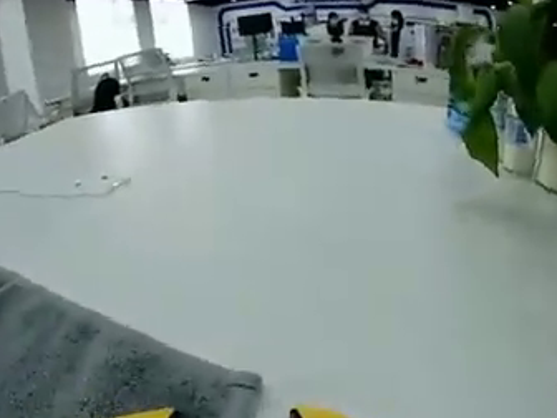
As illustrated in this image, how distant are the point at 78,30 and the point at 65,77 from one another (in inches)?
50.17

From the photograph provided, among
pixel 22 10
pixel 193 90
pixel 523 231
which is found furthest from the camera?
pixel 22 10

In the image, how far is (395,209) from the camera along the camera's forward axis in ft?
0.900

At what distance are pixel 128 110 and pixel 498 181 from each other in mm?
903

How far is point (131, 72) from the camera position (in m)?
2.642

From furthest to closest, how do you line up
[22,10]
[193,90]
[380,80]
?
[22,10] → [193,90] → [380,80]

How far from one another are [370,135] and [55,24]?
15.687 feet

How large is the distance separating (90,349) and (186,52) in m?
6.855

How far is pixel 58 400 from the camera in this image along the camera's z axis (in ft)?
0.377

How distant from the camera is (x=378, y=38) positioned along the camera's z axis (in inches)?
206.78

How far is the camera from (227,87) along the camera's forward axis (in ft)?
8.396

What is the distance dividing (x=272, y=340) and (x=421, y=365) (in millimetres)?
72

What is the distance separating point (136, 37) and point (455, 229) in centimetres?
663.3

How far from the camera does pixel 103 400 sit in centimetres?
11.8

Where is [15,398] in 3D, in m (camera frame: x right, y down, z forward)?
(-0.119, 0.085, 0.110)

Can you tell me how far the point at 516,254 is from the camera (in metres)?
0.214

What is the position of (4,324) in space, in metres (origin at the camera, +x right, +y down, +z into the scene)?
(-0.162, 0.065, 0.154)

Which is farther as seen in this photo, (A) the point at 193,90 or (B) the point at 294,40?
(B) the point at 294,40

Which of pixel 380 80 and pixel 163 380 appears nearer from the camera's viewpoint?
pixel 163 380

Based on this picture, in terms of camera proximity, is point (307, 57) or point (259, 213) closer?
point (259, 213)

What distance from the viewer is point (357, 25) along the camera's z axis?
16.707 feet

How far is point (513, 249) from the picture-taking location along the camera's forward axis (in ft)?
0.718

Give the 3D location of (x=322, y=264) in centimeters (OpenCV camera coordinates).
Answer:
(2.7, 3.3, 21.0)
